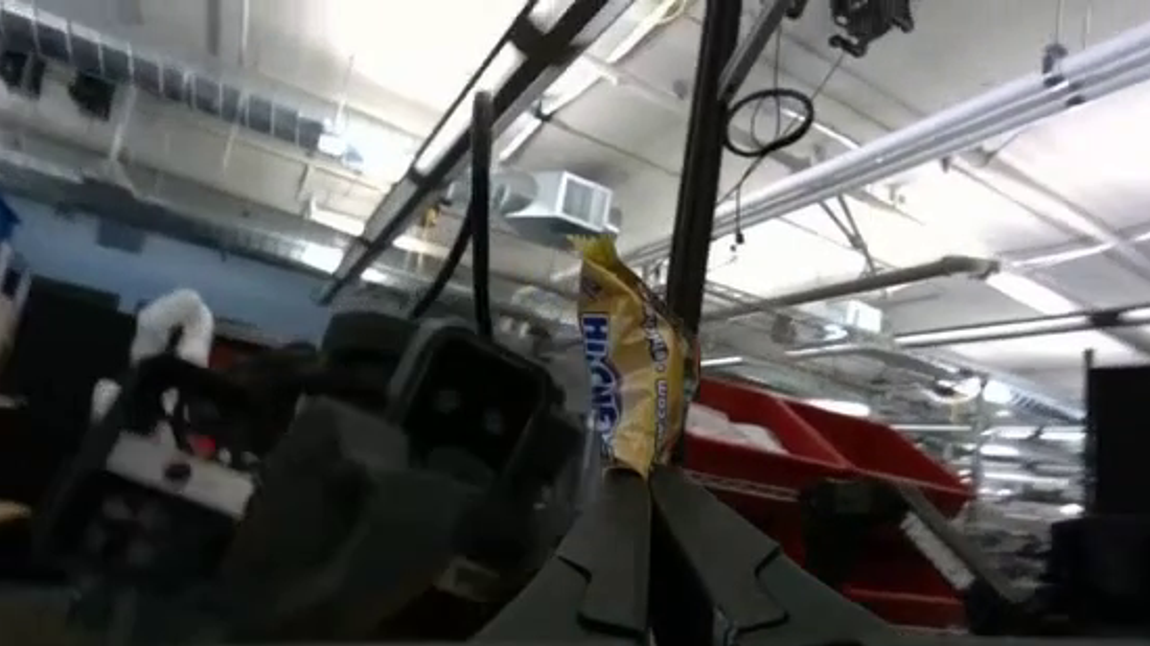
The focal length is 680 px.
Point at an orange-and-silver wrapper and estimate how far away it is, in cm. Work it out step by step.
Pixel: (642, 358)
Endpoints: (585, 361), (695, 345)
Size in the image = √((695 - 585)² + (361 - 345)²) = 111 px
Actual size ≈ 2.0 cm
Distance = focal length × actual size / size in the image = 680 × 2.0 / 111 = 12.3 cm
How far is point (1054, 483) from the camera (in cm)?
445.3
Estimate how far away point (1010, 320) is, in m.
4.166
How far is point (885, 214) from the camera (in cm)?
371.0
